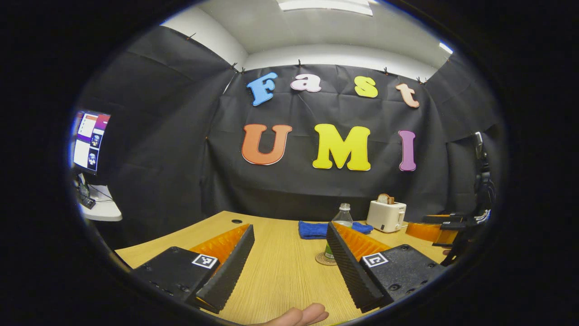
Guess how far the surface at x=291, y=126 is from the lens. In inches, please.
31.8 in

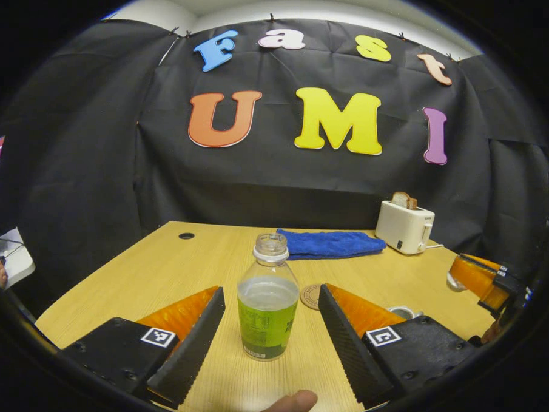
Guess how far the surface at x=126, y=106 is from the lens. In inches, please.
20.3 in

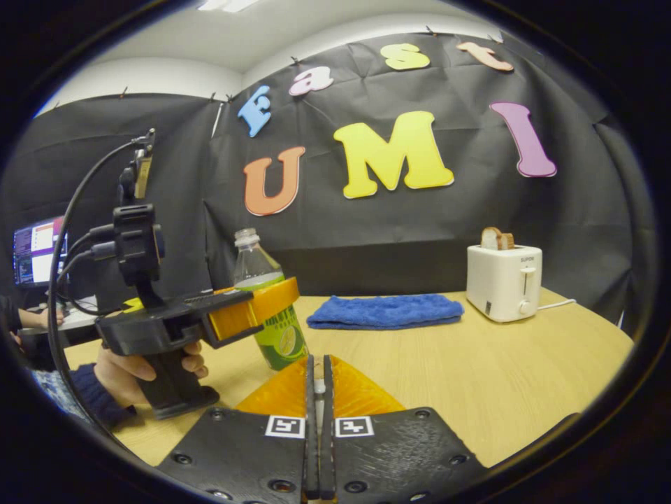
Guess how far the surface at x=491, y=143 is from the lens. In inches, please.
17.9 in

